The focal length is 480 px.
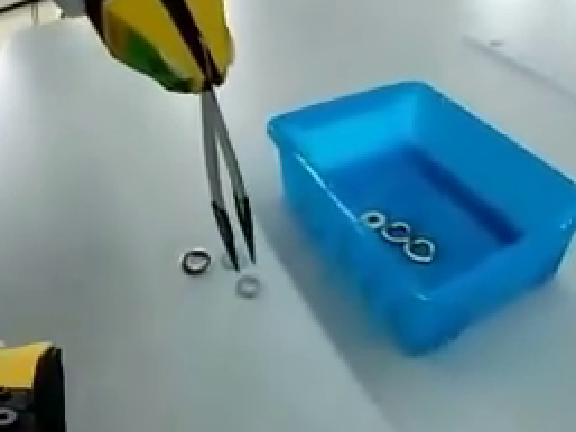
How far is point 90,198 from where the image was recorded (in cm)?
33.0

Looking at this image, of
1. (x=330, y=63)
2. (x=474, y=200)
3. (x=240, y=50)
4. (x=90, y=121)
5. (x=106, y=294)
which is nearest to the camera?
(x=106, y=294)

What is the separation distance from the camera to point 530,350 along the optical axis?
8.26 inches

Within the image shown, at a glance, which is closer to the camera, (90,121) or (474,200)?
(474,200)

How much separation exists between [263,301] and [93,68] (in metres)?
0.41

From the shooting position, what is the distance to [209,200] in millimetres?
320

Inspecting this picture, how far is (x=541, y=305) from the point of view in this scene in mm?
229

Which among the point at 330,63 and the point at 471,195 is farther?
the point at 330,63

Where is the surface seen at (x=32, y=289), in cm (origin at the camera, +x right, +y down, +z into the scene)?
(-15.9, 5.1, 26.4)

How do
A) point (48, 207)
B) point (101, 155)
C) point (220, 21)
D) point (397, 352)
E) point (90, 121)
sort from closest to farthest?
point (220, 21) < point (397, 352) < point (48, 207) < point (101, 155) < point (90, 121)

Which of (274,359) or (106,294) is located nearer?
(274,359)

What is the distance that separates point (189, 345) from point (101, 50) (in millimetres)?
476

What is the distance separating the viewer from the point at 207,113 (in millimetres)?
172

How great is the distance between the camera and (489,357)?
212 mm

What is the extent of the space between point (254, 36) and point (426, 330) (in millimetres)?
459

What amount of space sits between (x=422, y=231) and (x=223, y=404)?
0.504ft

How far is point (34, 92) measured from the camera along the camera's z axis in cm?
48.2

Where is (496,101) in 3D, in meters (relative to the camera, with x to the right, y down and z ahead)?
(0.192, -0.102, 0.398)

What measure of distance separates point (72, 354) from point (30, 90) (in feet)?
1.26

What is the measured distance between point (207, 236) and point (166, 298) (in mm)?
53

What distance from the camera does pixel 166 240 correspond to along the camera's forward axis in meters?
0.29

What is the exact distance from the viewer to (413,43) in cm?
51.0

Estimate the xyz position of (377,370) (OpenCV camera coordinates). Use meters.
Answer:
(0.041, 0.075, 0.215)
